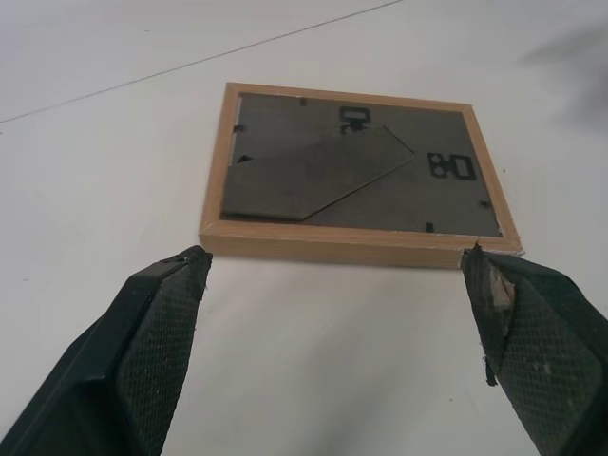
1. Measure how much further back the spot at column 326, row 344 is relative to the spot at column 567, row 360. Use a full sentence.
The camera's distance to the spot at column 326, row 344 is greater than its distance to the spot at column 567, row 360 by 10 centimetres.
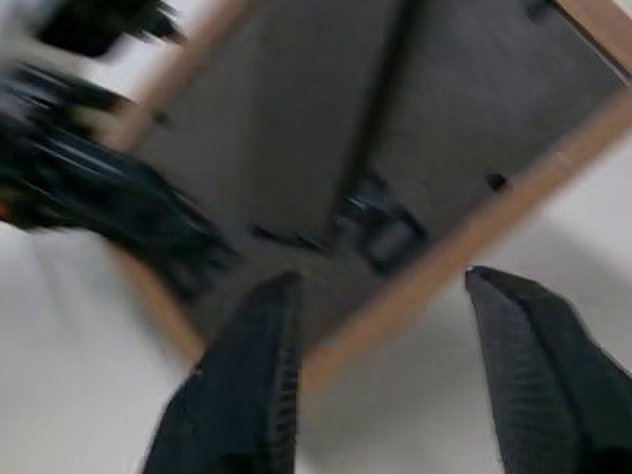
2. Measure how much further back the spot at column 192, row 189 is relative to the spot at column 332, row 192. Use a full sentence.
The camera's distance to the spot at column 192, row 189 is greater than its distance to the spot at column 332, row 192 by 3 centimetres.
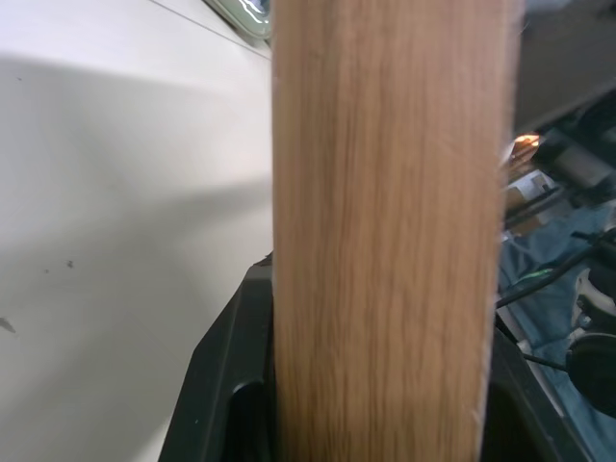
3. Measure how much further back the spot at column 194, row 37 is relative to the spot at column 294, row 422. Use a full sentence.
The camera's distance to the spot at column 194, row 37 is greater than its distance to the spot at column 294, row 422 by 28 centimetres.
